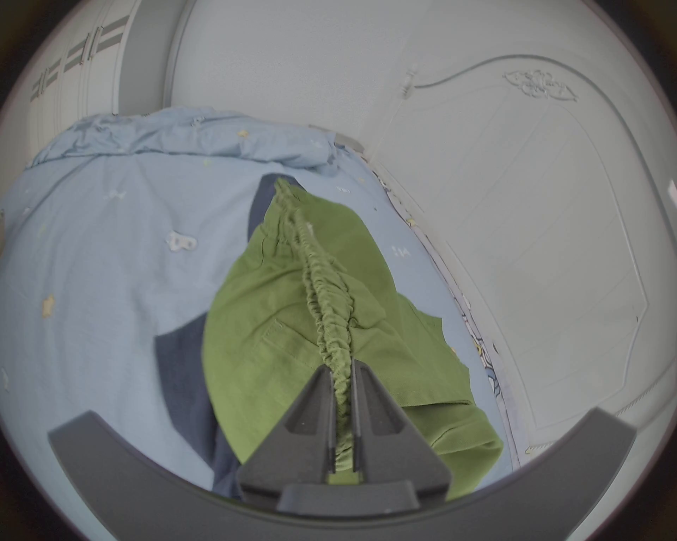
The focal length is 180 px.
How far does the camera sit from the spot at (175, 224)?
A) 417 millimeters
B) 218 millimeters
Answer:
B
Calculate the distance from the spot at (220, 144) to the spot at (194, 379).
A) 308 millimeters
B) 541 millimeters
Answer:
B
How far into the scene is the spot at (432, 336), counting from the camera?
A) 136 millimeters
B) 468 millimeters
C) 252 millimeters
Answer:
C
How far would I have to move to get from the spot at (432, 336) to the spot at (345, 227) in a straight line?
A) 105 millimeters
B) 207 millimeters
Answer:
B
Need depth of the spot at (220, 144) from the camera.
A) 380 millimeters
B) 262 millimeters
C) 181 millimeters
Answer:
A
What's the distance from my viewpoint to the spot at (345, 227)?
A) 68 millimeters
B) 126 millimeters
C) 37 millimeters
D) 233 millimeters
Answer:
D
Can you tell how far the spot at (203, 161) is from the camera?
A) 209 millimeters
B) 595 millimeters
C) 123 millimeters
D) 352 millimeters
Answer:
D
